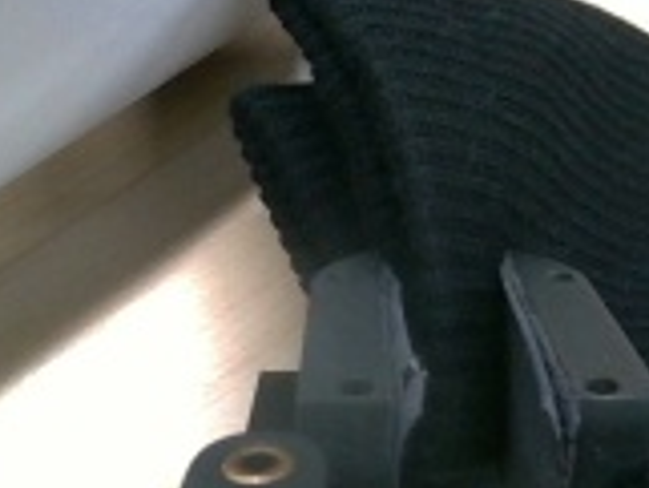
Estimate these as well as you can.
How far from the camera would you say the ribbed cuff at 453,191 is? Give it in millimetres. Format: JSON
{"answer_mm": 105}
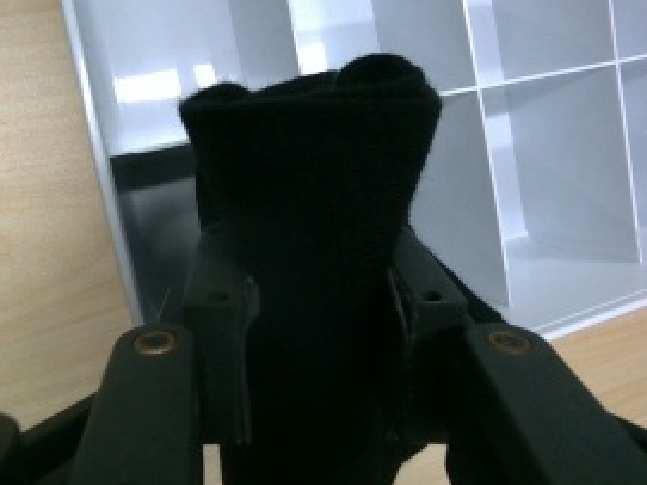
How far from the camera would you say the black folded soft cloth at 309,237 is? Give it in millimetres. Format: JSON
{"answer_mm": 80}
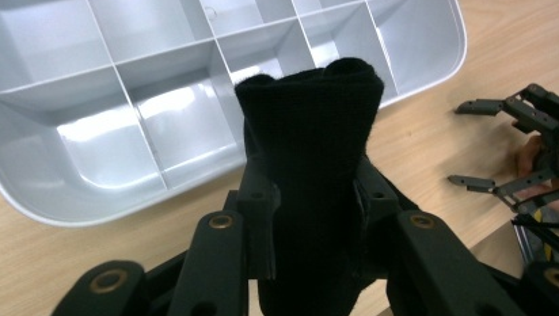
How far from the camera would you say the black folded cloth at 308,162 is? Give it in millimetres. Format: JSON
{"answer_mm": 79}
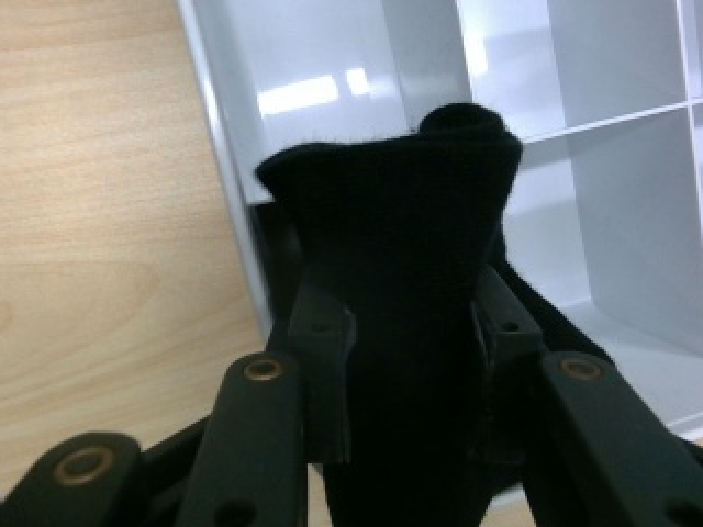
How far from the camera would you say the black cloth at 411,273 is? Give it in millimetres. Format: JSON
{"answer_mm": 79}
